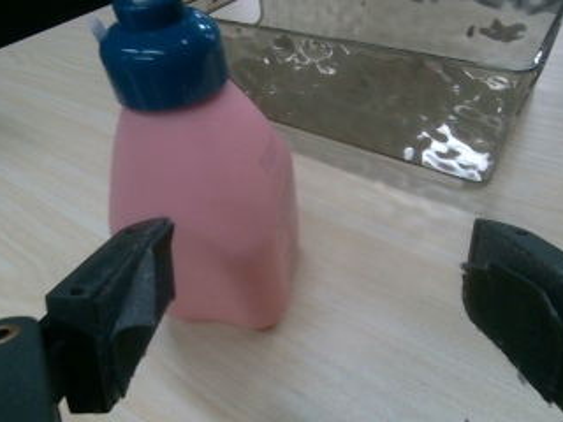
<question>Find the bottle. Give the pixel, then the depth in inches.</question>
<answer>(203, 196), 5.0 inches</answer>
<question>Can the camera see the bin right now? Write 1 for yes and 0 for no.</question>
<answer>1</answer>
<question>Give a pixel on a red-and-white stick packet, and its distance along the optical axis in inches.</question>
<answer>can't see any red-and-white stick packet</answer>
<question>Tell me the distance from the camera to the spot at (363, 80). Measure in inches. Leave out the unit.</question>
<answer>9.2</answer>
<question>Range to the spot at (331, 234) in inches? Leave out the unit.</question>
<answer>8.8</answer>
